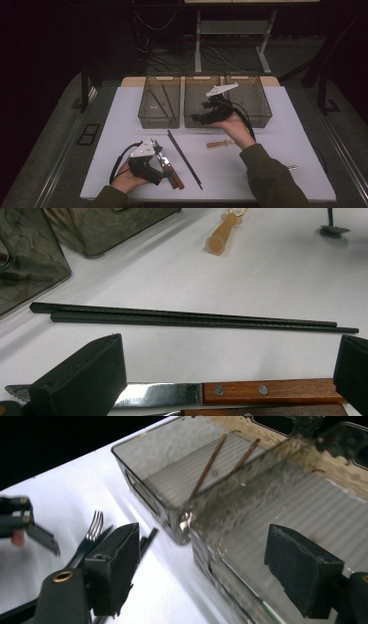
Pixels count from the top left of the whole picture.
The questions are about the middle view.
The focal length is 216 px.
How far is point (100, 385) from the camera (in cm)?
7.0
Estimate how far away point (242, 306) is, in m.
0.187
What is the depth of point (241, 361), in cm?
15.1
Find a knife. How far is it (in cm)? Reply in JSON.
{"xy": [223, 391], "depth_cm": 12.6}
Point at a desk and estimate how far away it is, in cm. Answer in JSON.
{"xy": [278, 273], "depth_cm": 22.3}
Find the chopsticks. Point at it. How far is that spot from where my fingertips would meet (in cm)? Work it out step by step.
Where the fingertips would meet: pixel (228, 341), depth ≈ 11.4 cm
Chopsticks: pixel (192, 318), depth ≈ 16.7 cm
Forward = object depth − fingertip depth = 16.7 − 11.4 = 5.3 cm
Right of the fingertips ≈ -2.3 cm
Down from the fingertips ≈ -1.4 cm
Straight-line distance = √(forward² + right² + down²) = √(5.3² + (-2.3)² + (-1.4)²) = 5.9 cm
